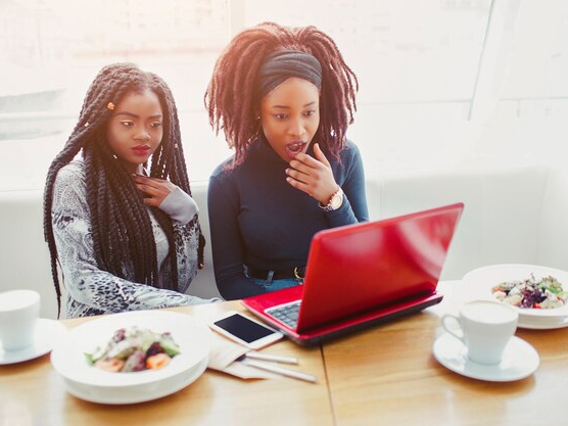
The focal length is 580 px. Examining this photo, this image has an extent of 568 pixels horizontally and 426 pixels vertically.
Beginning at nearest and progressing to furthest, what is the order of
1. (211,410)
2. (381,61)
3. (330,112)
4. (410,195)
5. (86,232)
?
1. (211,410)
2. (86,232)
3. (330,112)
4. (410,195)
5. (381,61)

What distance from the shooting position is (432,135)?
3212 mm

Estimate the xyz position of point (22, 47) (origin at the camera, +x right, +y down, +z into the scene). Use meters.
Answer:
(-1.12, -0.71, 2.49)

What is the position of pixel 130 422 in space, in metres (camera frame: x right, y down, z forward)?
(-0.21, 0.29, 0.80)

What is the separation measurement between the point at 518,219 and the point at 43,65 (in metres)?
2.07

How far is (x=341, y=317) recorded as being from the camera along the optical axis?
1.04 m

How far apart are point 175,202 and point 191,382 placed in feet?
2.52

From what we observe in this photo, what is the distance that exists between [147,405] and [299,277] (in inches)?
33.0

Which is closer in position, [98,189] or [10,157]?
[98,189]

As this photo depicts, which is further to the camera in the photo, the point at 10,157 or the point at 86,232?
the point at 10,157

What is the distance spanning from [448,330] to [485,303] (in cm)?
7

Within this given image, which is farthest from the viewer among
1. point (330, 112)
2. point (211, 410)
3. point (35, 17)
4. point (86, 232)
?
point (35, 17)

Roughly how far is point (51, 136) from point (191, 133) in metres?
0.68

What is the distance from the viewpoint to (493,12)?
2.85 m

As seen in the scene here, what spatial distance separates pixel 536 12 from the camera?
9.30 feet

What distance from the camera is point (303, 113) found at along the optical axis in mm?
1533

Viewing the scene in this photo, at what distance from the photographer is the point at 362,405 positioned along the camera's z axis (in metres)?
0.83

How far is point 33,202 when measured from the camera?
1.72 meters

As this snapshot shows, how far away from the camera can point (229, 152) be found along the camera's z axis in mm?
2599

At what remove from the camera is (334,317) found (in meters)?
1.02

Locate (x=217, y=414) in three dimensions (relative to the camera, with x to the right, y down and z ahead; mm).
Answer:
(-94, 282, 817)

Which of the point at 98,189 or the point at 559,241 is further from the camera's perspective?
the point at 559,241

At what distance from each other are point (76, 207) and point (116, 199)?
110 millimetres
